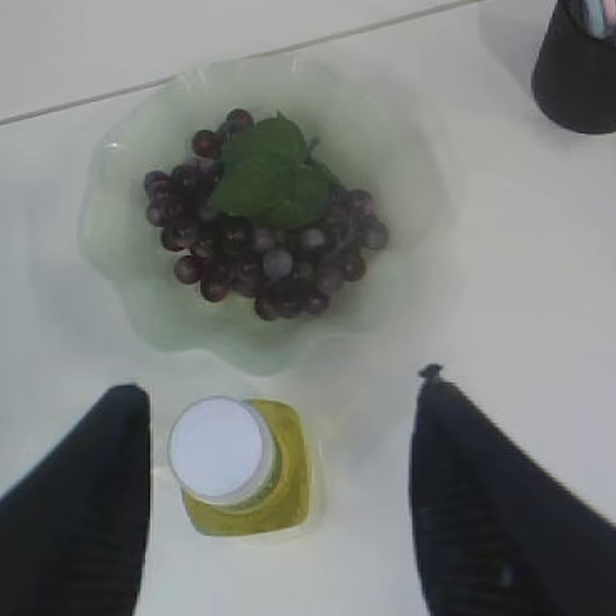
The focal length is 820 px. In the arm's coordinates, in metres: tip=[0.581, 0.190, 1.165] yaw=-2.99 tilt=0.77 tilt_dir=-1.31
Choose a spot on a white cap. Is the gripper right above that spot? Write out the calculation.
White cap: at (221, 449)
Spot straight below the gripper: (338, 543)
Offset right in the picture ≈ -0.040 m
Offset up in the picture ≈ 0.027 m
Picture right, in the arm's axes = (cos(yaw), sin(yaw)) = (cos(-2.99), sin(-2.99)) = (-0.989, -0.151)
Picture up, in the arm's axes = (-sin(yaw), cos(yaw)) = (0.151, -0.989)
Move = offset right × picture right + offset up × picture up = -0.040 × (-0.989, -0.151) + 0.027 × (0.151, -0.989) = (0.044, -0.021) m
Target = tip + move = (0.581, 0.190) + (0.044, -0.021) = (0.625, 0.169) m
Distance to move = √(0.044² + (-0.021)²) = 0.049 m
Lined up (within 0.02 m)? 0.049 ≥ 0.02, so no
